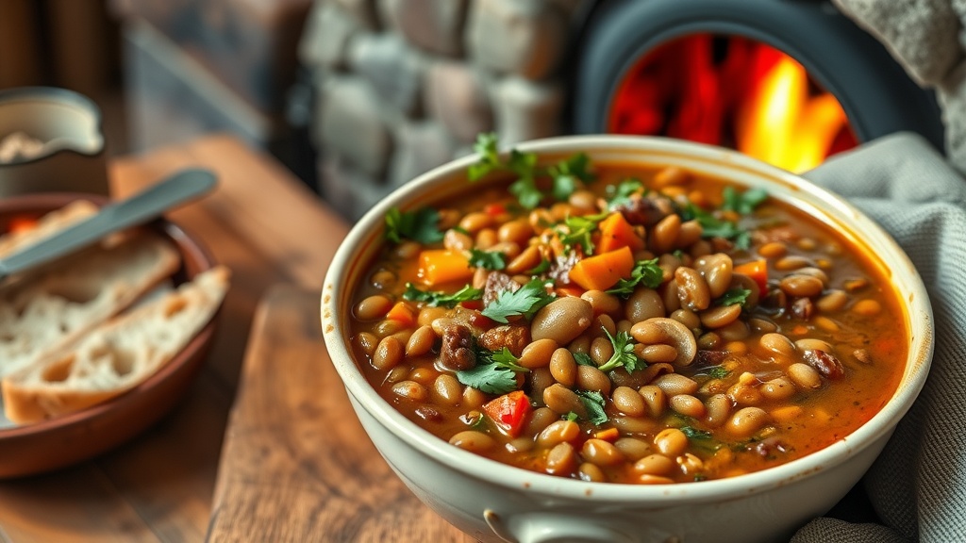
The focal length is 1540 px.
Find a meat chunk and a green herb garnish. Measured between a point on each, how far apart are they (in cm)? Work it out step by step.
Meat chunk: pixel (645, 209), depth ≈ 53.6 cm
Green herb garnish: pixel (441, 296), depth ≈ 52.5 cm
Offset across the image ≈ 7.7 cm
Depth offset = 53.6 - 52.5 = 1.1 cm
Straight-line distance = √(offset across the image² + depth offset²) = √(7.7² + 1.1²) = 7.8 cm
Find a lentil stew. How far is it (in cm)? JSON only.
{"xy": [627, 321], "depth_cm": 50.7}
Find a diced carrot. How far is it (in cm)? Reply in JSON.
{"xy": [603, 270], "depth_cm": 51.0}
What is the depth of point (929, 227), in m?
0.552
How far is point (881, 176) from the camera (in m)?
0.586
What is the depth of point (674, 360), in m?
0.496
